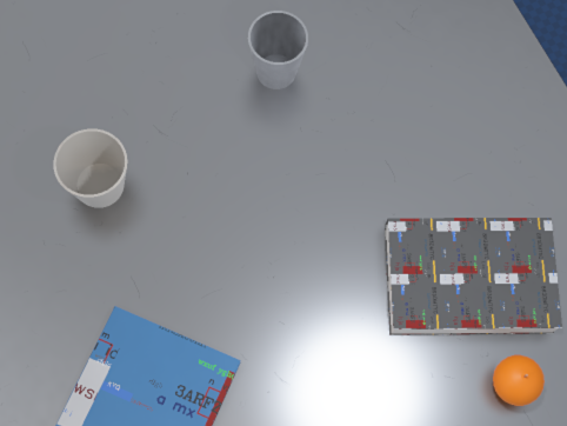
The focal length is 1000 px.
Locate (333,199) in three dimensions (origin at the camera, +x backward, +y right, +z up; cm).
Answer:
(-127.7, 6.4, 1.7)

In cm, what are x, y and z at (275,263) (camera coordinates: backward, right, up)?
(-124.8, -1.0, -6.2)

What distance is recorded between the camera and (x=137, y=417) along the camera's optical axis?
3.835 ft

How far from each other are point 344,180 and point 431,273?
169 millimetres

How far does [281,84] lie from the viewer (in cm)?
130.5

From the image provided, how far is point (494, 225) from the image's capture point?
1237 mm

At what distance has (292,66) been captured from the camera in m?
1.25

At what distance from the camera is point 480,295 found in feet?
3.96

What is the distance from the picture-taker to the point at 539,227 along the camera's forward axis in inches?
48.73

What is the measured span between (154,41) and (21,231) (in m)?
0.31

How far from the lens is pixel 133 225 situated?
125.8 cm

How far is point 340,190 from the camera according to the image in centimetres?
128.2

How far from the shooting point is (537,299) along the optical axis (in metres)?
1.21

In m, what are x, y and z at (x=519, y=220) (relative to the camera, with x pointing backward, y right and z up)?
(-1.240, 0.292, -0.009)
